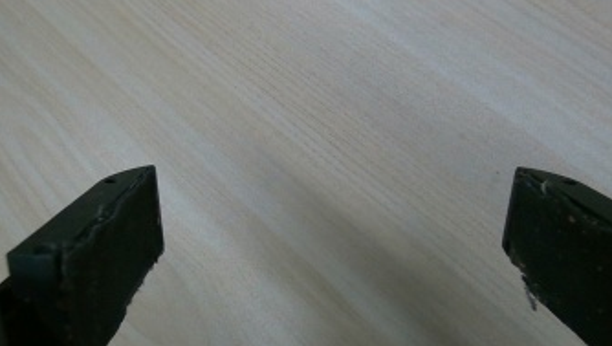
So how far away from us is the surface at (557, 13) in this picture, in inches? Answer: 5.4 inches
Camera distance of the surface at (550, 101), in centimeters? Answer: 13.4 centimeters
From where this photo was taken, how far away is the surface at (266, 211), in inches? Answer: 5.7 inches
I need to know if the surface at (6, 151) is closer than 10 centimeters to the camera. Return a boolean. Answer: False
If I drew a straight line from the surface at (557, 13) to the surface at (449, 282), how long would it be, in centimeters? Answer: 10.1 centimeters
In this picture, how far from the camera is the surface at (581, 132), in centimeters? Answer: 13.1 centimeters
